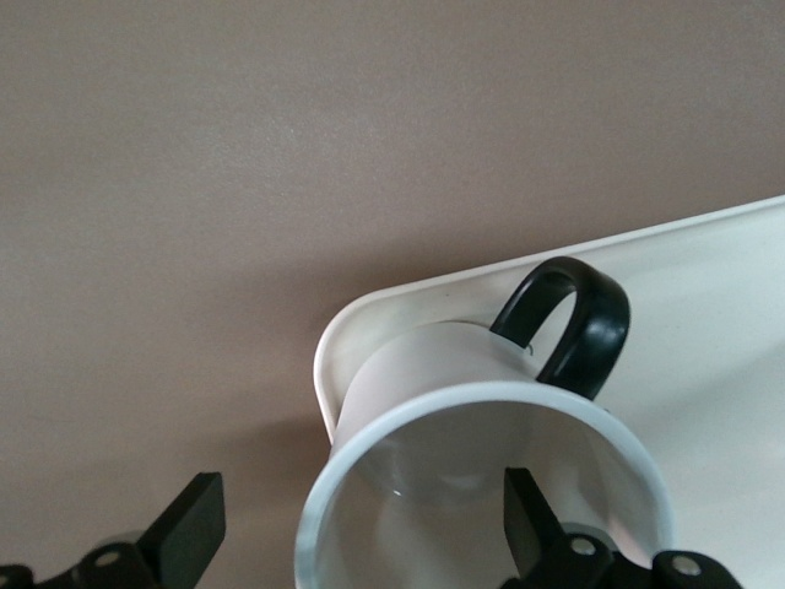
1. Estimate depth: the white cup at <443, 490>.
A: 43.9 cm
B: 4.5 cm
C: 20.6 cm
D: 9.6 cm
C
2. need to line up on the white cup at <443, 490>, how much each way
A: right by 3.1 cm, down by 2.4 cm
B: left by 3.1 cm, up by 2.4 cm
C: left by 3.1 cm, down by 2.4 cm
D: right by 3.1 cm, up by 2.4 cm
A
